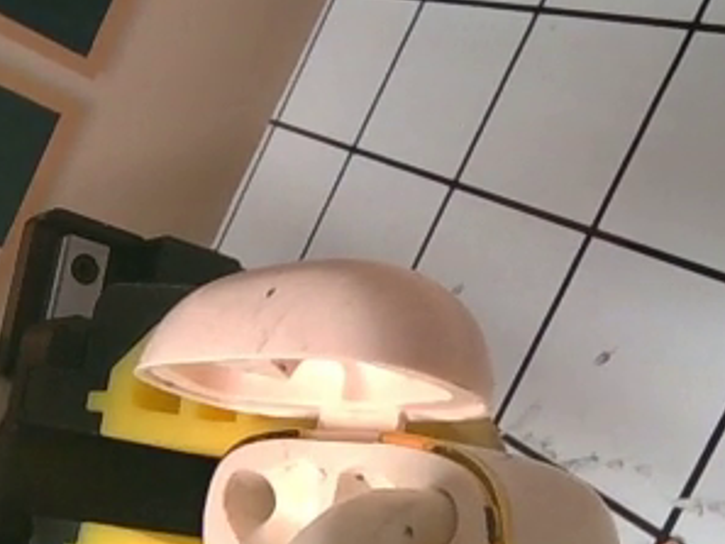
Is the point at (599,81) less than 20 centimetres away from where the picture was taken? No.
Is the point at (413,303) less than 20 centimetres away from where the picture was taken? Yes.
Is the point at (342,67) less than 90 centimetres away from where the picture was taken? Yes.
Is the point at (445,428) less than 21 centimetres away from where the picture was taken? Yes.
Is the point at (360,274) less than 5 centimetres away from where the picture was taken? No.
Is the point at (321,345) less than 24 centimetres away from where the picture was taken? Yes.
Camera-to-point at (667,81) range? 44 centimetres.
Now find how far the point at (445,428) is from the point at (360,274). About 2 centimetres apart.
